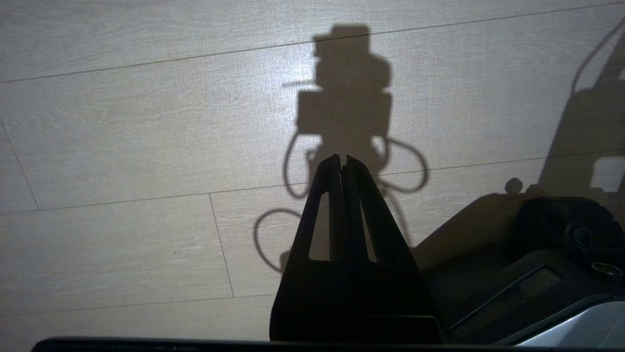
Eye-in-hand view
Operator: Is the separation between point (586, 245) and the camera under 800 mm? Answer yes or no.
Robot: Yes
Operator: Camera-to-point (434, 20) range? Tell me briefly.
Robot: Its depth is about 410 mm.
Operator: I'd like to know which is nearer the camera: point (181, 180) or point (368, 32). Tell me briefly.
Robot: Point (368, 32) is in front.
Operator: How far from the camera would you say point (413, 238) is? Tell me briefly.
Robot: 509 mm from the camera.
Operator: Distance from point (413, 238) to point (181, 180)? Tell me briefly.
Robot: Estimated: 375 mm.
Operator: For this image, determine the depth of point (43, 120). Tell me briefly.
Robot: I'd say 463 mm.
